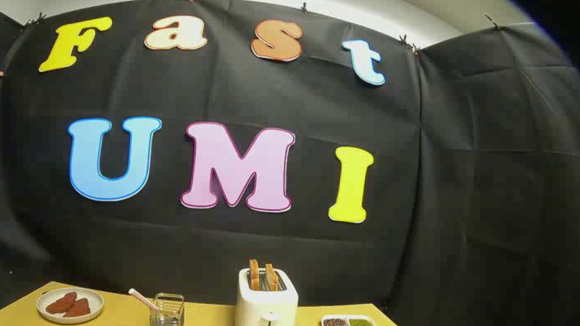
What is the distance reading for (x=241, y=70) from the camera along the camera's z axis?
0.88 metres

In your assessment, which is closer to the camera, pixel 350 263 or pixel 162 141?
pixel 162 141

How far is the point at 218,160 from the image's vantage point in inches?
31.63

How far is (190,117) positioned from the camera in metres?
0.80

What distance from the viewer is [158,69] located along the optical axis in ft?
2.62

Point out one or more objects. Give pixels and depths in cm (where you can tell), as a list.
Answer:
- clear glass cup [168,316]
- white toaster [266,313]: 44.1 cm

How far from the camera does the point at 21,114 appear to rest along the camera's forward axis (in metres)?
0.63

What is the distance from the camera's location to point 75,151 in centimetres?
67.7

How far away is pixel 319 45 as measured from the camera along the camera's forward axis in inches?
39.03

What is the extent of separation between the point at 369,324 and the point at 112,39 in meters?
1.38

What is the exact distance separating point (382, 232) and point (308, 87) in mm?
656

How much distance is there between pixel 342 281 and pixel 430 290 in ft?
1.32

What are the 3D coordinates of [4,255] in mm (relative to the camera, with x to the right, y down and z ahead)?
(-1031, 303, 512)

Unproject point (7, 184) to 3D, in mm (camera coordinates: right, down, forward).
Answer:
(-986, -4, 575)

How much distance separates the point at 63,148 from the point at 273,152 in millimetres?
701

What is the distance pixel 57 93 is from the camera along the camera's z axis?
27.01 inches

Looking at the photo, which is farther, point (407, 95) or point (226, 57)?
point (407, 95)

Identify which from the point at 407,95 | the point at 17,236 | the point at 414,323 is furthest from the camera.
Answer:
the point at 407,95
